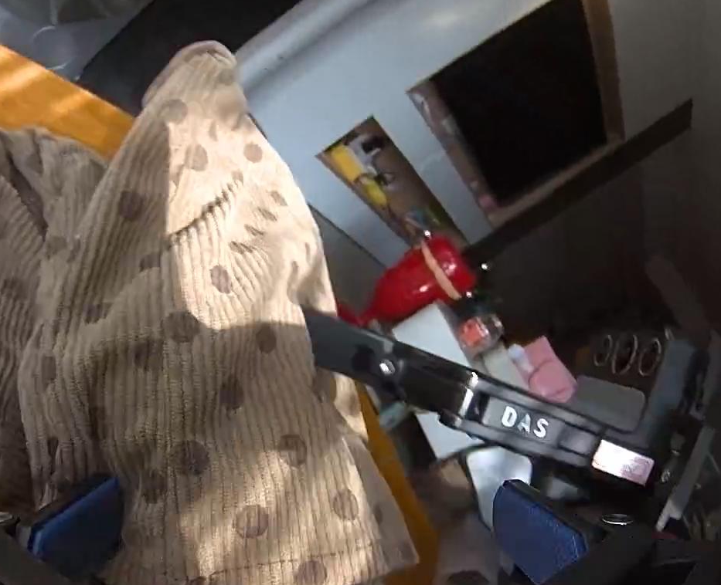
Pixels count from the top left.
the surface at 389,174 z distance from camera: 331 centimetres
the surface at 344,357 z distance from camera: 29 centimetres
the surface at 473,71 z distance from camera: 264 centimetres
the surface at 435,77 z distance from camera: 258 centimetres
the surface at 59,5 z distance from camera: 116 centimetres
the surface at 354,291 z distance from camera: 272 centimetres
